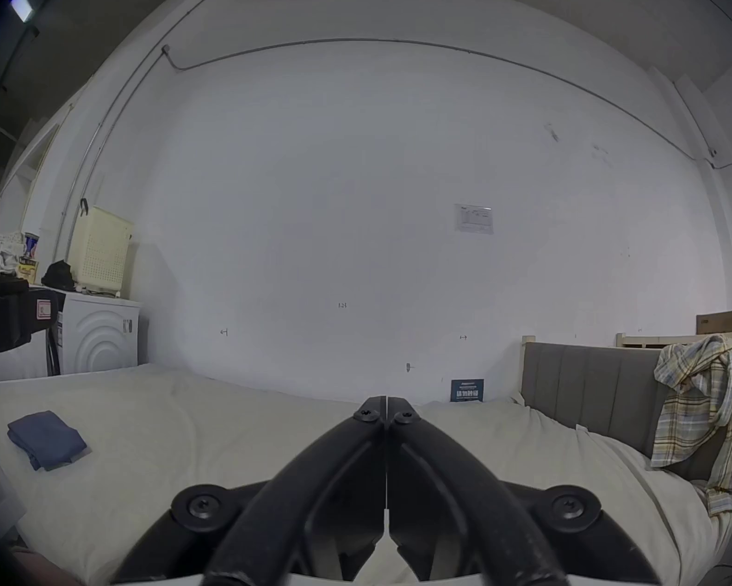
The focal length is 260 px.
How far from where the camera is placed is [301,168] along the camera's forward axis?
1.40 meters

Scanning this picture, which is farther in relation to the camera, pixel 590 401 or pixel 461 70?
pixel 461 70

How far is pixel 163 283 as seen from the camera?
1356 millimetres

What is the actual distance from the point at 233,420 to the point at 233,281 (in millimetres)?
807

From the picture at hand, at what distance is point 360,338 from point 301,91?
1717 mm

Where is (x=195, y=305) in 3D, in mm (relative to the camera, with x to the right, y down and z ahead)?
(-984, 80, 1326)

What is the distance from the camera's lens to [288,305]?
130.0cm

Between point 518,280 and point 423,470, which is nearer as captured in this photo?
point 423,470

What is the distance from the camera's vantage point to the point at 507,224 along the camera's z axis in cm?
130.5

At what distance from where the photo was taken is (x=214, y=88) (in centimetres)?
156.0

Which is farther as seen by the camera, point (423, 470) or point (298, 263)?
point (298, 263)

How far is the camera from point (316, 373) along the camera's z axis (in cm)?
124.9

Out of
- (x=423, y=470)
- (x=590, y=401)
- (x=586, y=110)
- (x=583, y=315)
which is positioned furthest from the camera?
(x=586, y=110)

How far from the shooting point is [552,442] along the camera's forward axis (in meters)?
0.57

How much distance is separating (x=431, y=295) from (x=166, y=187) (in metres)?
1.93

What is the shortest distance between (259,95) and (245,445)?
2132 mm

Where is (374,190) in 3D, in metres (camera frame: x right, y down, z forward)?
(0.041, -0.555, 1.357)

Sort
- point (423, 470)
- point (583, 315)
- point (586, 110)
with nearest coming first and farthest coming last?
point (423, 470) → point (583, 315) → point (586, 110)

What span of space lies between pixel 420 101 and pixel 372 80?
398 mm

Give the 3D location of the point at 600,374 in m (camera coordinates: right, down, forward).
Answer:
(0.726, 0.266, 0.577)

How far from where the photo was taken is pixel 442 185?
1347 mm

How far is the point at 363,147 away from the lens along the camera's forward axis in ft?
4.58

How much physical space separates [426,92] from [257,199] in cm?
134.1
